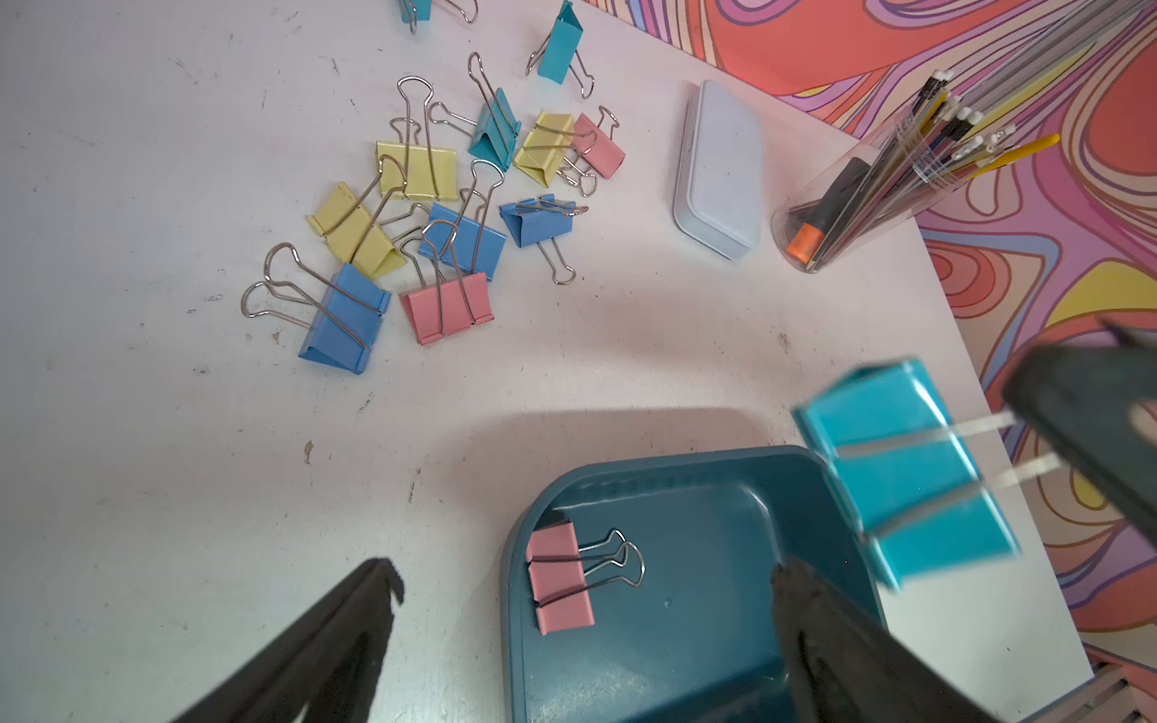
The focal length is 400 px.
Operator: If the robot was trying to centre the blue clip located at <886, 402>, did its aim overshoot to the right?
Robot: no
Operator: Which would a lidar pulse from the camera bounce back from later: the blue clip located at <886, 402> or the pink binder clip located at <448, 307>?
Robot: the pink binder clip
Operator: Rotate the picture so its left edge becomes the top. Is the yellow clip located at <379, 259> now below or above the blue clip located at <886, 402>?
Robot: above
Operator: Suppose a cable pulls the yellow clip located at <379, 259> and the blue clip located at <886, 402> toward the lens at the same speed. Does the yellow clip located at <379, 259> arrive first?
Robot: no
